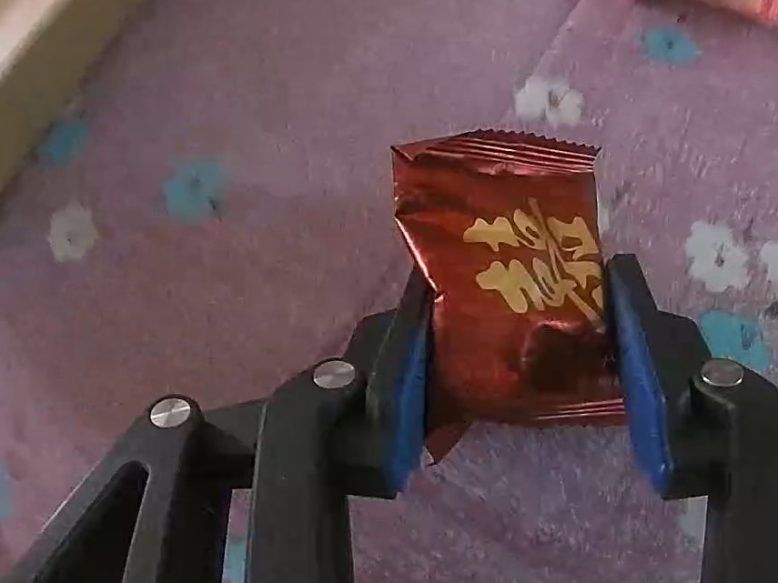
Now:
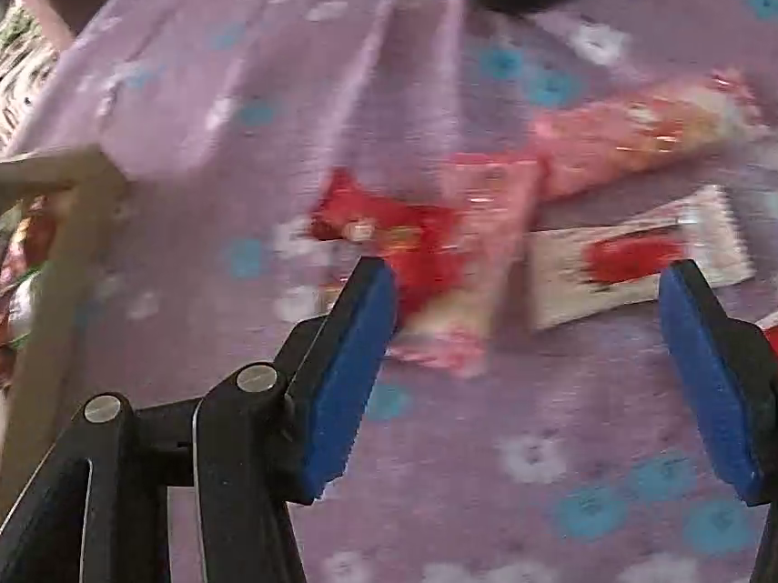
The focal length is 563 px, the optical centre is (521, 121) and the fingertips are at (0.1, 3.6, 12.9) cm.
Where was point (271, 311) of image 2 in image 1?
out of view
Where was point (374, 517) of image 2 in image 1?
[641, 156]
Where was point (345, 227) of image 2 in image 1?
out of view
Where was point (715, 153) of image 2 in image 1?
out of view
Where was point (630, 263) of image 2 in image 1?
out of view
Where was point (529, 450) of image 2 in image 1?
out of view
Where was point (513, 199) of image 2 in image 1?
out of view
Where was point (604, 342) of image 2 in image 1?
out of view
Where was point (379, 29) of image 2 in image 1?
out of view
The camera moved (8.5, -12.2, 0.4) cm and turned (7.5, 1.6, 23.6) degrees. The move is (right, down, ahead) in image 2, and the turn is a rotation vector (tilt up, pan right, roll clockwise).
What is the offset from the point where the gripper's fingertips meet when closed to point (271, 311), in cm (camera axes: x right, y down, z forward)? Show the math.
Match in image 1: out of view, so can't triangulate
Depth: about 21.8 cm
Right of the camera: about -10.9 cm
Down from the camera: about 8.3 cm
From the fingertips = (right, down, depth) - fingertips = (-10.9, 8.3, 21.8) - (0.1, 3.6, 12.9) = (-11.0, 4.7, 8.9) cm
Between the fingers? no
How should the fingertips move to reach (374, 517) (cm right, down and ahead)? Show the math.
Match in image 1: (641, 156)
Lens distortion: too large to triangulate
Depth: about 15.6 cm
Right of the camera: about -5.1 cm
Down from the camera: about 13.9 cm
From the fingertips = (right, down, depth) - fingertips = (-5.1, 13.9, 15.6) - (0.1, 3.6, 12.9) = (-5.2, 10.3, 2.7) cm
Between the fingers? no
